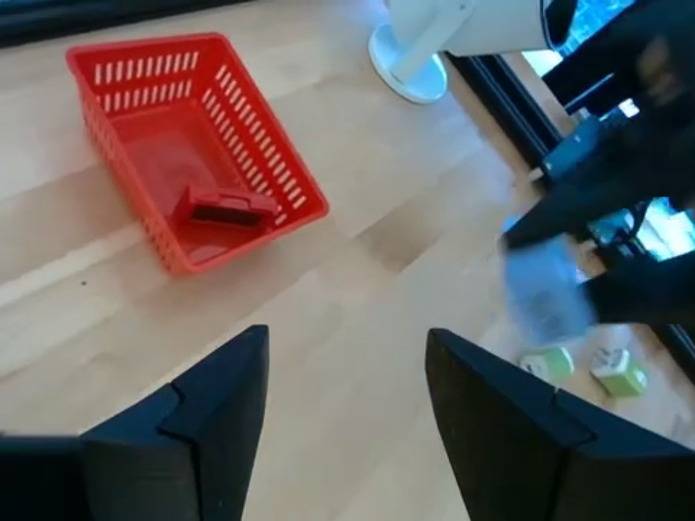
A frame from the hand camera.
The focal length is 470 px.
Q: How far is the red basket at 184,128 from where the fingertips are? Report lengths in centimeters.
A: About 28.9 centimeters
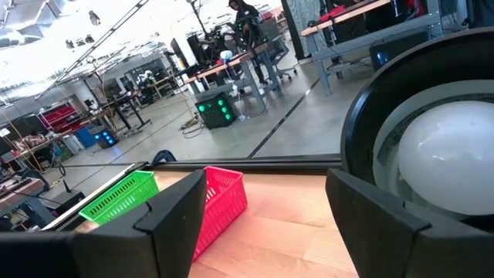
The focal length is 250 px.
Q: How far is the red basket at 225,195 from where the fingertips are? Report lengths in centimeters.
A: About 26.9 centimeters
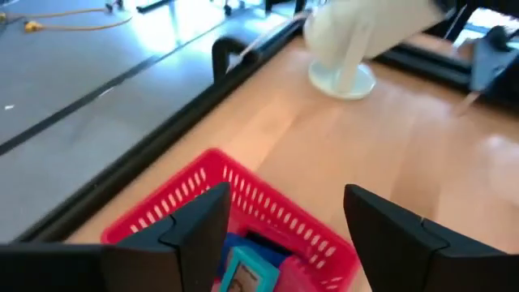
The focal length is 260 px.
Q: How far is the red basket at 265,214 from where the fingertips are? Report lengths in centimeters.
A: About 13.0 centimeters
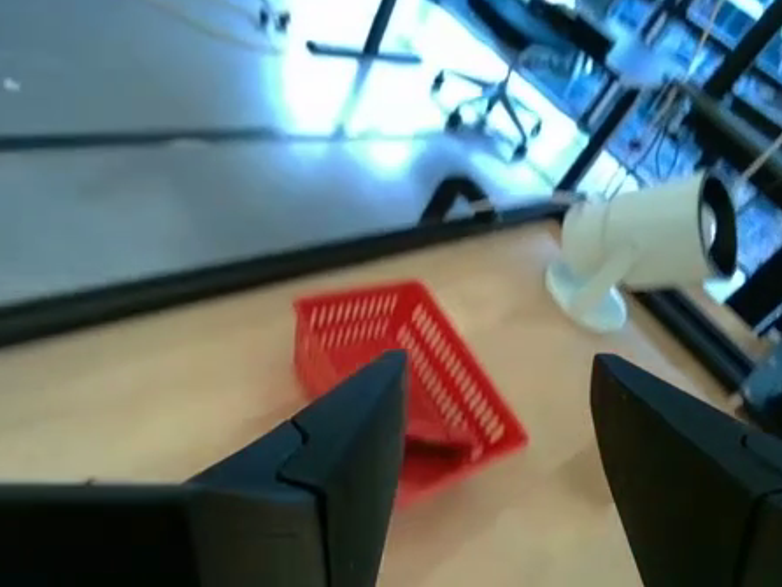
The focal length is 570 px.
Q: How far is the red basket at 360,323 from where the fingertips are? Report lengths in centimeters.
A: About 33.2 centimeters
